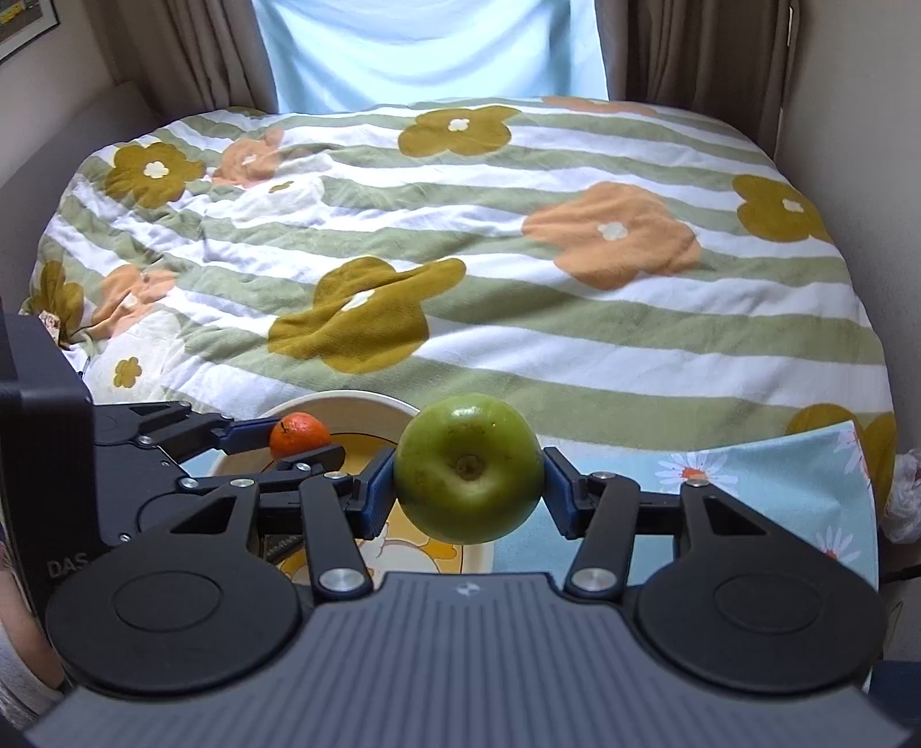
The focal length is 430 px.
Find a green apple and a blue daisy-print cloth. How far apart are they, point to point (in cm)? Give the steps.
Green apple: at (468, 463), depth ≈ 11.4 cm
Blue daisy-print cloth: at (807, 481), depth ≈ 22.3 cm
Offset across the image ≈ 24.9 cm
Depth offset = 22.3 − 11.4 = 10.9 cm
Total distance = √(offset across the image² + depth offset²) = √(24.9² + 10.9²) = 27.2 cm
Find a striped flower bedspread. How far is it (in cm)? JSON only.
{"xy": [619, 271], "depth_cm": 57.6}
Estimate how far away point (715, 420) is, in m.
0.42
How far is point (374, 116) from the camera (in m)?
0.95
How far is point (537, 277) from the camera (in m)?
0.57
